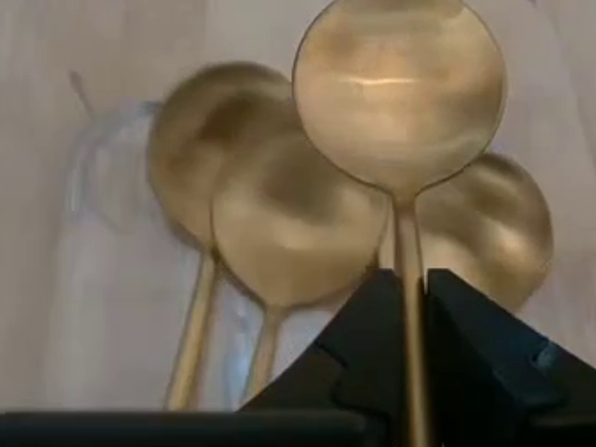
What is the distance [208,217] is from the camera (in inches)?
6.70

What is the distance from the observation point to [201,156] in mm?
169

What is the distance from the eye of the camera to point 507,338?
0.242ft

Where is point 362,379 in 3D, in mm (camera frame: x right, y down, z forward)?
(7, 17, 65)

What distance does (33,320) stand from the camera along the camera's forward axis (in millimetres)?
170

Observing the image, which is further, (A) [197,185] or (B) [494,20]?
(B) [494,20]

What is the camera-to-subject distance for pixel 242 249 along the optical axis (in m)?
0.166

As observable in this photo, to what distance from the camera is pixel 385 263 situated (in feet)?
0.551

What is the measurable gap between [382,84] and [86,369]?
111 millimetres

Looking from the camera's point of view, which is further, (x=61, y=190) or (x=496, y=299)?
(x=61, y=190)

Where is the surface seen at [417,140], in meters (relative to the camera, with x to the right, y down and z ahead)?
(0.025, -0.017, 0.117)

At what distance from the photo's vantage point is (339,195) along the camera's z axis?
165mm

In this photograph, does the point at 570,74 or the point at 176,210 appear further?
the point at 570,74

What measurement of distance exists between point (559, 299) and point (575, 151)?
0.058 meters

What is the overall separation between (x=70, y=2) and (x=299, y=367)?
19.7 cm

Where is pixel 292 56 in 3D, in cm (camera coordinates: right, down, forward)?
(-0.2, -6.2, 21.2)

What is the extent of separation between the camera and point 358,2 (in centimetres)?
12.1

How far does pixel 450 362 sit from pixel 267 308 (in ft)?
0.311

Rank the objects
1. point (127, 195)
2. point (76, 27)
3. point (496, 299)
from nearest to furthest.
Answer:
point (496, 299) → point (127, 195) → point (76, 27)

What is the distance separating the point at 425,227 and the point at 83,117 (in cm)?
11.9

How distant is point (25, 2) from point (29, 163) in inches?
2.71

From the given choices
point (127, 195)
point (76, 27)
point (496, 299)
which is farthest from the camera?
point (76, 27)

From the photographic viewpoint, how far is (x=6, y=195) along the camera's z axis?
0.185 meters
